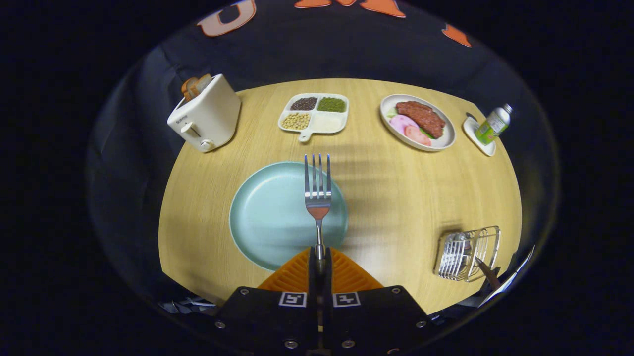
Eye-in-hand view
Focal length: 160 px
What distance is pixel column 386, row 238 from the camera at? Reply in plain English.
Pixel column 386, row 238 is at a depth of 25.5cm.

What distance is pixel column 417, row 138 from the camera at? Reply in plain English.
Pixel column 417, row 138 is at a depth of 30.2cm.

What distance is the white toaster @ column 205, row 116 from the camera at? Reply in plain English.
The white toaster @ column 205, row 116 is at a depth of 24.6cm.

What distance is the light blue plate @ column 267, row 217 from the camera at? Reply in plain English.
The light blue plate @ column 267, row 217 is at a depth of 27.8cm.

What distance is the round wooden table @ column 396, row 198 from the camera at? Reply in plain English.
The round wooden table @ column 396, row 198 is at a depth of 27.9cm.

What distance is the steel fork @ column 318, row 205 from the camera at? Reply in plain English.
The steel fork @ column 318, row 205 is at a depth of 15.5cm.

